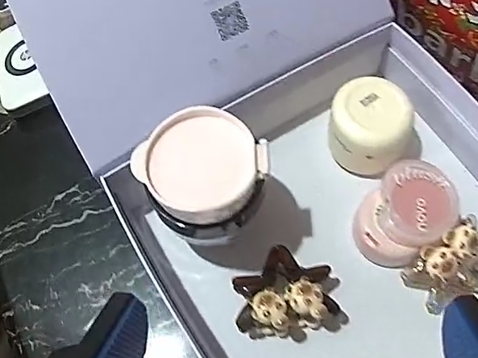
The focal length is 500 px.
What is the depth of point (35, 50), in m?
0.240
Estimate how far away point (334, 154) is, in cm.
33.3
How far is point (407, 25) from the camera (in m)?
0.386
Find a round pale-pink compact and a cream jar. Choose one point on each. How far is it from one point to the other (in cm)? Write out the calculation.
Round pale-pink compact: at (421, 198), depth ≈ 29.5 cm
Cream jar: at (372, 115), depth ≈ 30.2 cm
Offset in the image plane ≈ 5.9 cm
Depth offset = 30.2 - 29.5 = 0.7 cm
Distance = √(offset in the image plane² + depth offset²) = √(5.9² + 0.7²) = 5.9 cm
